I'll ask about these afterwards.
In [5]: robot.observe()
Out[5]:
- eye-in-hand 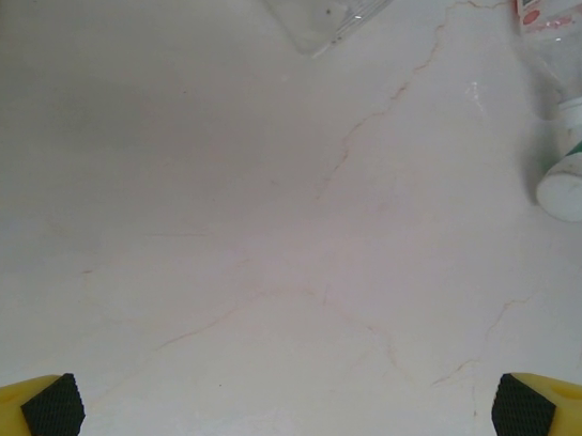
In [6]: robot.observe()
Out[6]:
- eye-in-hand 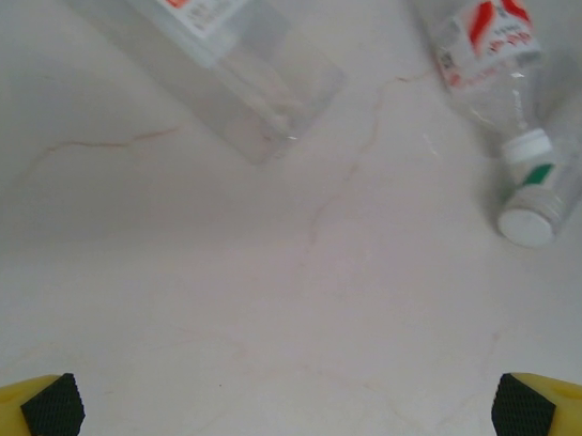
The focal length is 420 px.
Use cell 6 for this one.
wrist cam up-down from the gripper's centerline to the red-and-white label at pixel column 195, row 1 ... 3.5 inches up.
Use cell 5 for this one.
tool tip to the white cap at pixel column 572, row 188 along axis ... 7.6 inches.
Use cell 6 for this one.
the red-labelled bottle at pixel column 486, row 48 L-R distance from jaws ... 5.8 inches to the right.
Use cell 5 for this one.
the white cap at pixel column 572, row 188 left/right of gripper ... Right.
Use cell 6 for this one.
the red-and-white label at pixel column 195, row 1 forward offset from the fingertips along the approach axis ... 6.9 inches.
